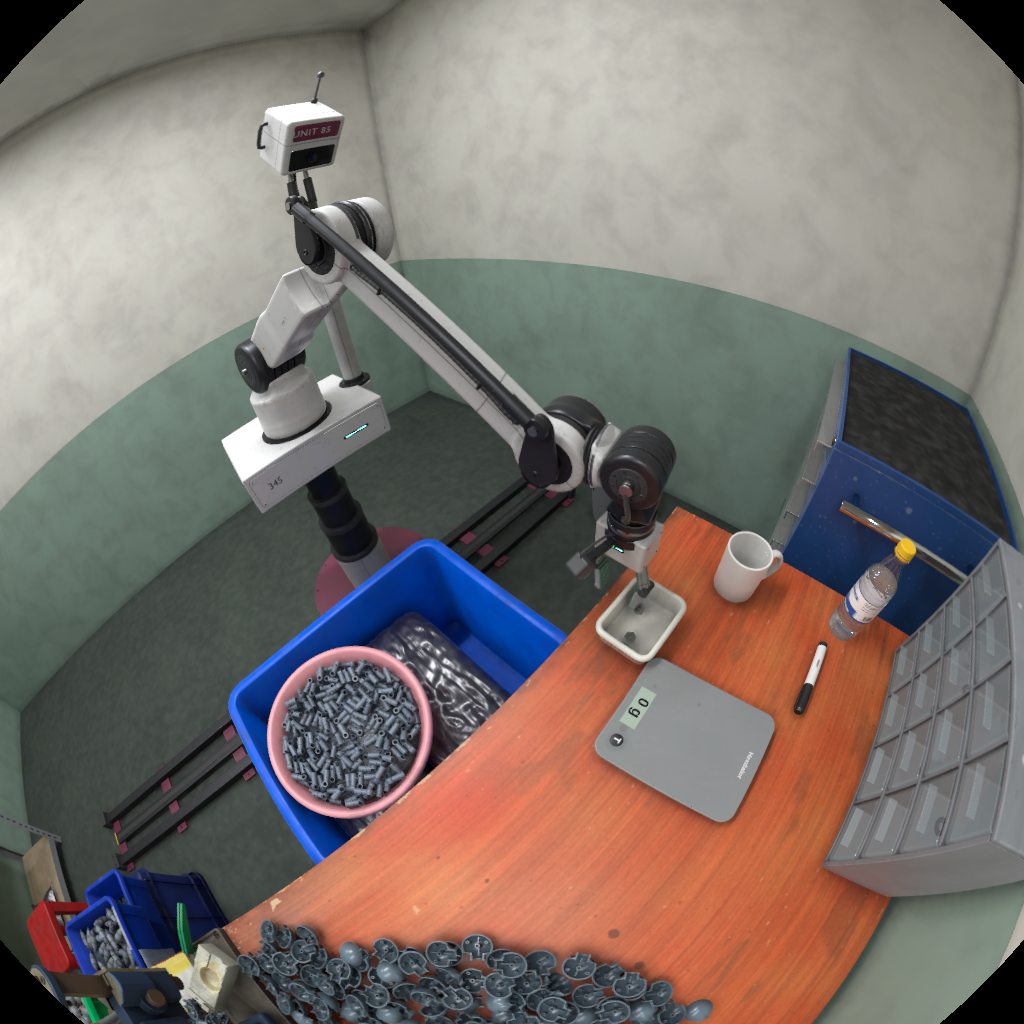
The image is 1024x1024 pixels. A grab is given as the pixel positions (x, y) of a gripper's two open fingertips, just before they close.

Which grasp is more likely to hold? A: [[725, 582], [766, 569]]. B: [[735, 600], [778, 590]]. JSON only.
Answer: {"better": "A", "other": "misses"}

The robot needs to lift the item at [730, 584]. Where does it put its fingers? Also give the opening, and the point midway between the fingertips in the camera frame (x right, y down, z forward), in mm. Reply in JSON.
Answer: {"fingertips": [[716, 561], [758, 588]], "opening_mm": 83, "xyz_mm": [352, 98, 555]}

